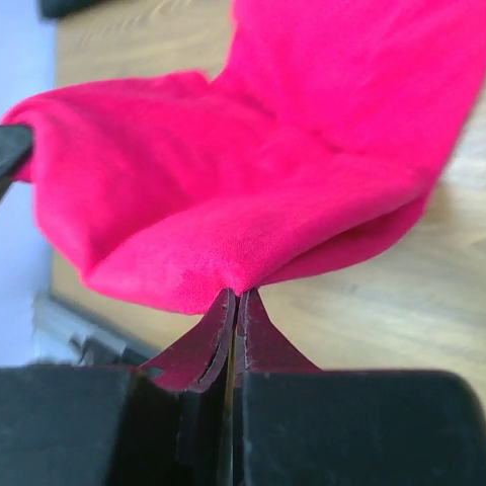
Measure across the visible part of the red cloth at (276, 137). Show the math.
Actual size ≈ 27.6 cm
Opposite edges: (36, 213), (485, 72)
Size in the image = √((485 - 36)² + (213 - 72)²) = 471 px
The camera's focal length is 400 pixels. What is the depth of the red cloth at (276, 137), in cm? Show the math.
Distance from the camera = focal length · actual size / size in the image = 400 · 27.6 / 471 = 23.4 cm
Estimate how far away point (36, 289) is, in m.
0.702
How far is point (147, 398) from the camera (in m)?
0.037
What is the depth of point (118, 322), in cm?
54.2
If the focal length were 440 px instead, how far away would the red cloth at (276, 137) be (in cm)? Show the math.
Distance from the camera = focal length · actual size / size in the image = 440 · 27.6 / 471 = 25.8 cm
